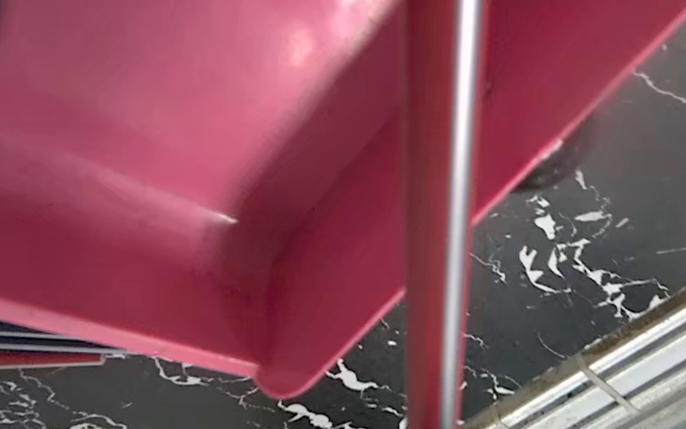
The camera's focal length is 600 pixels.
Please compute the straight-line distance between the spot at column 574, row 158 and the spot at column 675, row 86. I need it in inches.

1.8 in.

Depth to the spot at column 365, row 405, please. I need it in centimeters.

32.1 cm.

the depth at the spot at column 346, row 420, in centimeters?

32.8 cm.

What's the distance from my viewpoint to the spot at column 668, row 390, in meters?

0.333 m.

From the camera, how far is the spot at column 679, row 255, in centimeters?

26.6 cm.

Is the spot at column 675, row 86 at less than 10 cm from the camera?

Nope.

